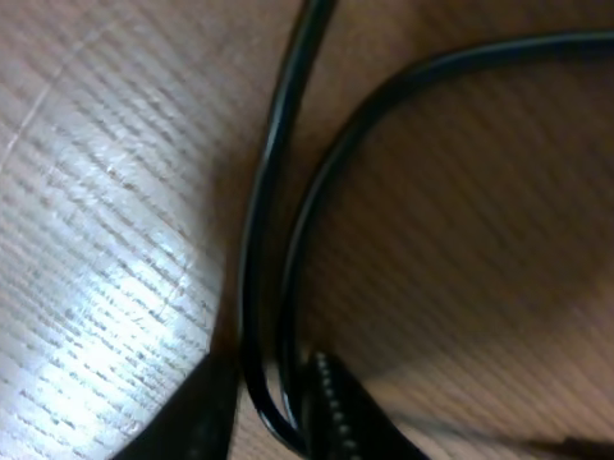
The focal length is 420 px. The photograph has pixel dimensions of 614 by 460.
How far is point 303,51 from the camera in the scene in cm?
7.0

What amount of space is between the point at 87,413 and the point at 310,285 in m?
0.065

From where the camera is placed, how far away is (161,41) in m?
0.068

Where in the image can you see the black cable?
[262, 184]

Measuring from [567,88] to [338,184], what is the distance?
43 mm

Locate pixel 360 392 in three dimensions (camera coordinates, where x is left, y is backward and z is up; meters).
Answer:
(-0.009, -0.074, -0.029)

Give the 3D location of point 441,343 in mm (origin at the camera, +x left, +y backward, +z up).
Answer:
(-30, -96, -25)

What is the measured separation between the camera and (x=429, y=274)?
0.292 ft

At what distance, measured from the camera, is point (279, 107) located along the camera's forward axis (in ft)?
0.240

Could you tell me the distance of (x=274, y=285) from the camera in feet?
0.285

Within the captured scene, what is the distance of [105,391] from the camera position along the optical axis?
0.096m

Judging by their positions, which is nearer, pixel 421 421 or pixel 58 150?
pixel 58 150

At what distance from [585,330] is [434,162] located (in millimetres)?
54

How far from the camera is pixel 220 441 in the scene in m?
0.080

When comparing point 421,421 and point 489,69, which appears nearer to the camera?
point 489,69

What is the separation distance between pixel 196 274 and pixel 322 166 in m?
0.034

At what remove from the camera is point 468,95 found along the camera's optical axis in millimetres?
75
